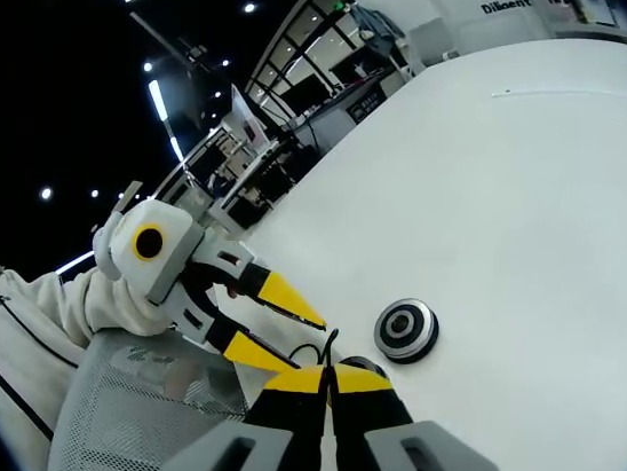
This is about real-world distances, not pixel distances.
measured distance the spot at pixel x=493, y=99 to the spot at pixel x=274, y=382 - 47.6 centimetres.
measured distance the spot at pixel x=443, y=67 to the spot at pixel x=322, y=303 - 95.3 centimetres.
measured distance the spot at pixel x=389, y=92 to the spot at pixel x=443, y=276 - 235.8 centimetres.
depth difference (the spot at pixel x=443, y=67 farther than the spot at pixel x=322, y=303) - 41.6 centimetres.
the spot at pixel x=274, y=382 depth estimate - 8.0 centimetres.
the spot at pixel x=389, y=92 z distance from camera - 195.2 centimetres.
